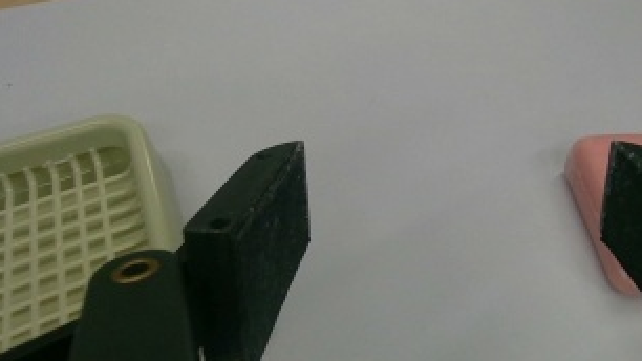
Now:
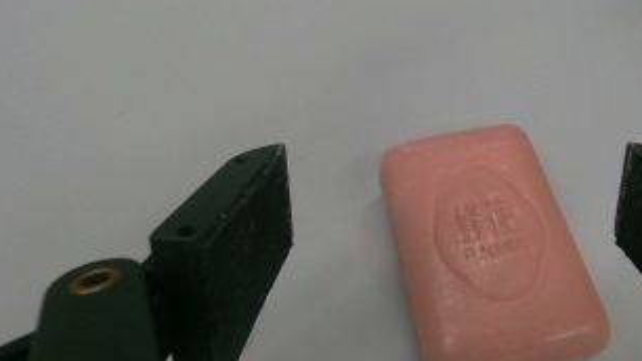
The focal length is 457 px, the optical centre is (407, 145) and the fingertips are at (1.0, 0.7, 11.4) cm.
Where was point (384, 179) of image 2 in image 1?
[575, 158]
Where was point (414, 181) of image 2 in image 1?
[600, 159]
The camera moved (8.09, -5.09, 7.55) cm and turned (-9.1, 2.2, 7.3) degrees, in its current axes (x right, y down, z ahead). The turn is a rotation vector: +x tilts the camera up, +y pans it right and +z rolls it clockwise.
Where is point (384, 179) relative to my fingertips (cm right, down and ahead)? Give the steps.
In image 1: (575, 158)
Lens distortion: small
Without the rotation = (575, 158) rotated by (9.1, -2.2, -7.3) degrees = (553, 65)
Shift in x = 553 - 384 = 169 px
Pixels from centre = 553 - 407 = 146 px
Depth = (focal length * move right - pixels from centre * move ahead) / shift = (457 * 8.09 - 146 * 7.55) / 169 = (3697.13 - 1102.3) / 169 = 2594.83 / 169 = 15.4 cm
Right of the camera = (x - centre x) * depth / focal length = (384 - 407) * 15.4 / 457 = -0.8 cm
Down from the camera = (y - centre y) * depth / focal length = (179 - 145) * 15.4 / 457 = 1.1 cm
Offset = (right, down, depth) - fingertips = (-0.8, 1.1, 15.4) - (1.0, 0.7, 11.4) = (-1.8, 0.4, 4.0) cm
Between the fingers? no
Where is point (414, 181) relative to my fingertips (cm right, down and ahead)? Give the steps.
In image 1: (600, 159)
Lens distortion: small
Without the rotation = (600, 159) rotated by (9.1, -2.2, -7.3) degrees = (577, 63)
Shift in x = 577 - 414 = 163 px
Pixels from centre = 577 - 407 = 170 px
Depth = (focal length * move right - pixels from centre * move ahead) / shift = (457 * 8.09 - 170 * 7.55) / 163 = (3697.13 - 1283.5) / 163 = 2413.63 / 163 = 14.8 cm
Right of the camera = (x - centre x) * depth / focal length = (414 - 407) * 14.8 / 457 = 0.2 cm
Down from the camera = (y - centre y) * depth / focal length = (181 - 145) * 14.8 / 457 = 1.2 cm
Offset = (right, down, depth) - fingertips = (0.2, 1.2, 14.8) - (1.0, 0.7, 11.4) = (-0.8, 0.5, 3.4) cm
Between the fingers? no
